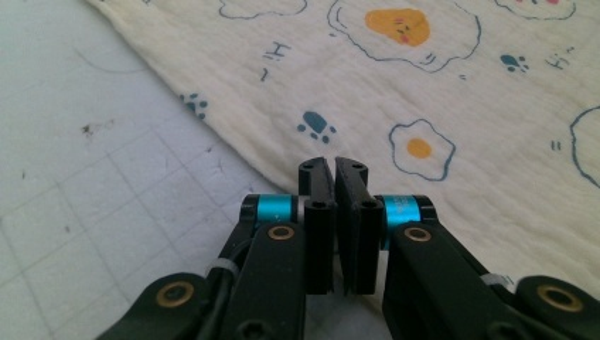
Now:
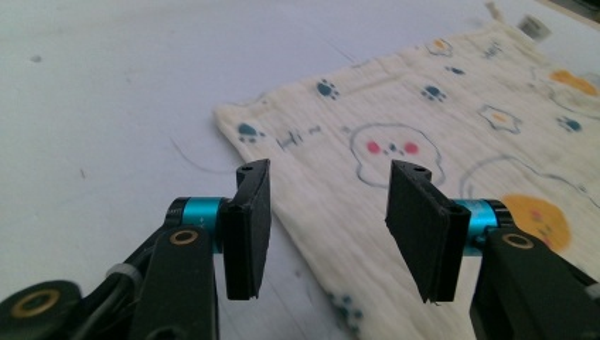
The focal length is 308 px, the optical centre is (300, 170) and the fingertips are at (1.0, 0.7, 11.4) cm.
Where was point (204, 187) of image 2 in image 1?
[112, 88]
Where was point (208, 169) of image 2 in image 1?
[114, 70]
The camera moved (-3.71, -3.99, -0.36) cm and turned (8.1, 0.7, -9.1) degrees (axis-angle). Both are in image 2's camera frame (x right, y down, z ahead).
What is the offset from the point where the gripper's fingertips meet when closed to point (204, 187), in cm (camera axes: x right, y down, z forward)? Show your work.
Match in image 1: (112, 88)
Lens distortion: small
Corrected for the turn = (112, 88) rotated by (-8.1, -0.7, 9.1) degrees = (125, 105)
Disparity in y = 105 - 187 = -82 px
Pixels from centre = 105 - 170 = -65 px
Depth = (focal length * move down - pixels from centre * move ahead) / disparity = (308 * (-3.99) - (-65) * (-0.36)) / (-82) = (-1228.92 - 23.4) / (-82) = -1252.32 / (-82) = 15.3 cm
Right of the camera = (x - centre x) * depth / focal length = (204 - 300) * 15.3 / 308 = -4.8 cm
Down from the camera = (y - centre y) * depth / focal length = (187 - 170) * 15.3 / 308 = 0.8 cm
From the fingertips = (right, down, depth) - fingertips = (-4.8, 0.8, 15.3) - (1.0, 0.7, 11.4) = (-5.8, 0.1, 3.9) cm
Between the fingers? no
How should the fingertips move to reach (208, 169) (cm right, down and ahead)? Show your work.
Match in image 1: (114, 70)
Lens distortion: small
Corrected for the turn = (114, 70) rotated by (-8.1, -0.7, 9.1) degrees = (131, 89)
Disparity in y = 89 - 169 = -80 px
Pixels from centre = 89 - 170 = -81 px
Depth = (focal length * move down - pixels from centre * move ahead) / disparity = (308 * (-3.99) - (-81) * (-0.36)) / (-80) = (-1228.92 - 29.16) / (-80) = -1258.08 / (-80) = 15.7 cm
Right of the camera = (x - centre x) * depth / focal length = (208 - 300) * 15.7 / 308 = -4.7 cm
Down from the camera = (y - centre y) * depth / focal length = (169 - 170) * 15.7 / 308 = -0.1 cm
From the fingertips = (right, down, depth) - fingertips = (-4.7, -0.1, 15.7) - (1.0, 0.7, 11.4) = (-5.7, -0.8, 4.3) cm
Between the fingers? no
